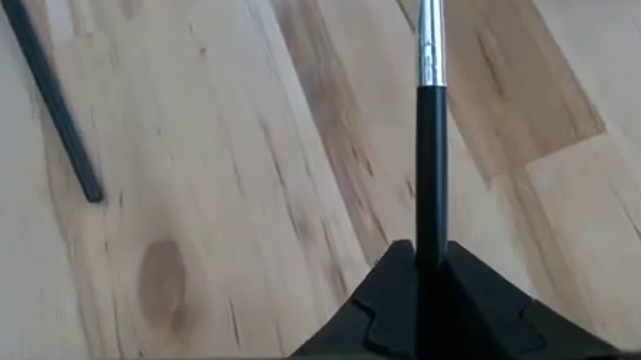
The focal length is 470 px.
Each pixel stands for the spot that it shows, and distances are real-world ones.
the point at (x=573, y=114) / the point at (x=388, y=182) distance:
64 mm
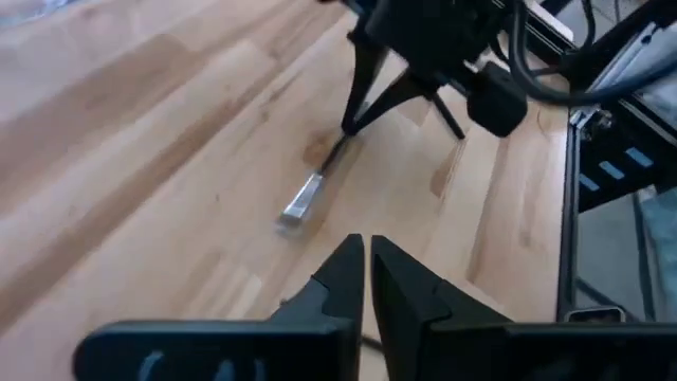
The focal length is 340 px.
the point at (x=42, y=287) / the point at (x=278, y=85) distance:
206 mm
